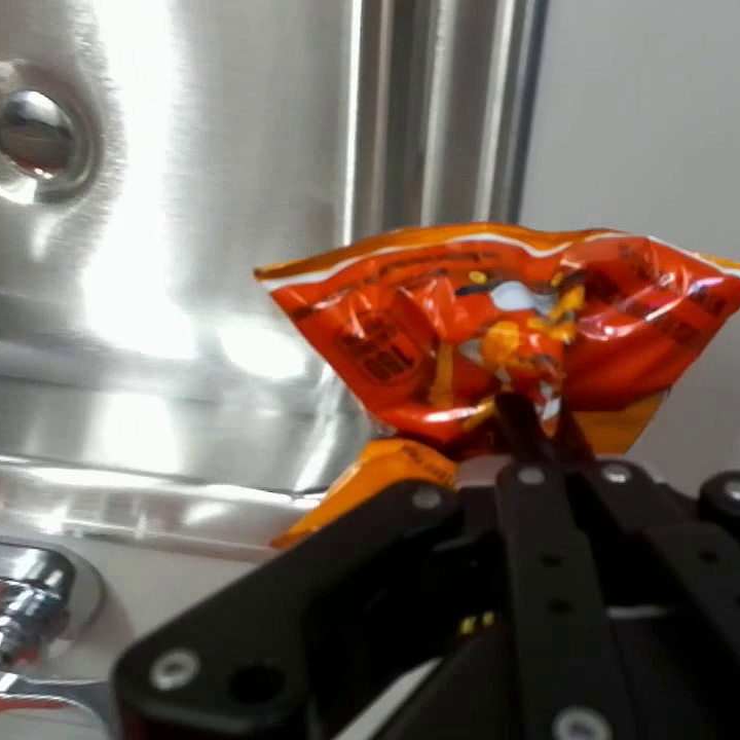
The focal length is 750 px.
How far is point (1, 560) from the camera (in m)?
0.337
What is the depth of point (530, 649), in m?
0.080
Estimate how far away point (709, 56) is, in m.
0.223
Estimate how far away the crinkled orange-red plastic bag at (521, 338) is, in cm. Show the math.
True span ~ 3.8 cm
Opposite edges: (500, 225), (533, 400)
Span in pixels = sqrt((533 - 500)**2 + (400 - 225)**2) = 178 px
Distance = focal length * true span / span in pixels = 750 * 3.8 / 178 = 16.0 cm
